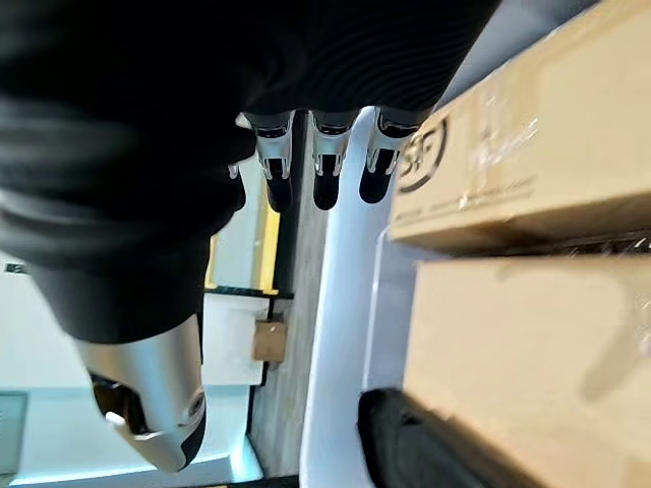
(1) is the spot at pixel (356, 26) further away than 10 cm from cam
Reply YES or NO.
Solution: NO
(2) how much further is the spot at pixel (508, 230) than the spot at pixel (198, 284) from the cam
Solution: 20.0 cm
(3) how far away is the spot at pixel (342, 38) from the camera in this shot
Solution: 6.7 cm
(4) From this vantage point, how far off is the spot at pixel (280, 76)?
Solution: 6.6 cm
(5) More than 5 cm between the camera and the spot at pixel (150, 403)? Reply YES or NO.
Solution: YES
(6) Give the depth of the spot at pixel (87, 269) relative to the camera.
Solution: 5.4 cm
